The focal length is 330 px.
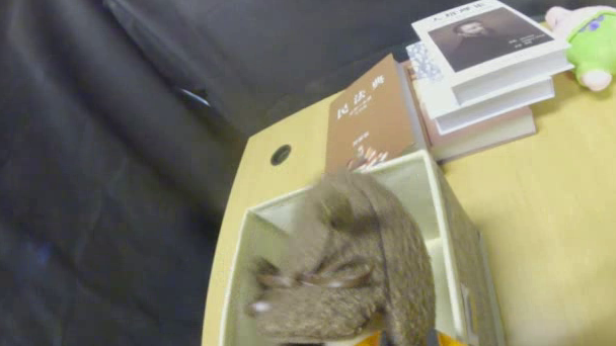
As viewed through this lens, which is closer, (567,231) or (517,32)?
(567,231)

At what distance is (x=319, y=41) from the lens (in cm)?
80.7

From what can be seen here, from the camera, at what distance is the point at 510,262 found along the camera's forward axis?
29.3cm

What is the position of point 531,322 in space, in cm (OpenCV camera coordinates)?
(20.8, 16.7, 23.7)

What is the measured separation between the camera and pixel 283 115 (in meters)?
0.991

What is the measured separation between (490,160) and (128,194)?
79.4 cm

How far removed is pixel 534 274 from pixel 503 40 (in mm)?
345

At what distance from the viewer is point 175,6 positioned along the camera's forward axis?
76.4cm

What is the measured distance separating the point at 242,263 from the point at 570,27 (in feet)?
1.784

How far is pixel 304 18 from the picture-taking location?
0.766 m

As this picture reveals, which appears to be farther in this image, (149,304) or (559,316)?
(149,304)

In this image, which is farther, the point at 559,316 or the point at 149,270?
the point at 149,270

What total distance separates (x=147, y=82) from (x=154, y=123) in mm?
146

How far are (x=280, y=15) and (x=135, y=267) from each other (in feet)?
2.522

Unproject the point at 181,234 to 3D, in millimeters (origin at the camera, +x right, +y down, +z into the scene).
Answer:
(-344, 169, 831)

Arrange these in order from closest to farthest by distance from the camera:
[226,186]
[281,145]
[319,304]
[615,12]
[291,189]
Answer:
[319,304]
[615,12]
[291,189]
[281,145]
[226,186]

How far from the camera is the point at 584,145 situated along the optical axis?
1.015 ft

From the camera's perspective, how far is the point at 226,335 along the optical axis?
243 mm

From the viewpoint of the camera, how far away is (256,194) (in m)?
0.710

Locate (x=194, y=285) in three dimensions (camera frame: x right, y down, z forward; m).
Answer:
(-0.315, 0.314, 0.790)

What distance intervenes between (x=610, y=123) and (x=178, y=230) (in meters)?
0.936

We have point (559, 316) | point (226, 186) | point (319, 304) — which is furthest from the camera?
point (226, 186)

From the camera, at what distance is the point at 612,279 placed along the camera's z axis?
7.99 inches
